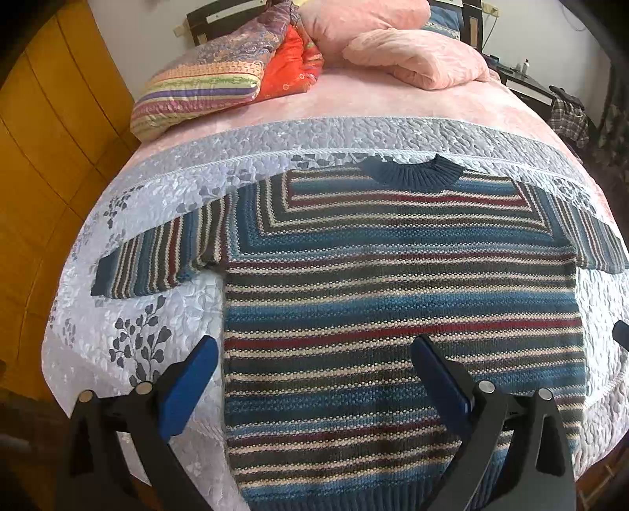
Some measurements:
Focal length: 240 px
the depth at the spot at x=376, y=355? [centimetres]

23.4 cm

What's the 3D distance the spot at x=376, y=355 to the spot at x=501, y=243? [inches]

9.5 in

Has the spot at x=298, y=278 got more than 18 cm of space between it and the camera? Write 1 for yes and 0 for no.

1

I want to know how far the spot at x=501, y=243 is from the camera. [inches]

10.6 in

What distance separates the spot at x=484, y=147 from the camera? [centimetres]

37.1 cm

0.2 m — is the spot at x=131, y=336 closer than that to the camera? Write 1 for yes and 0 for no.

0

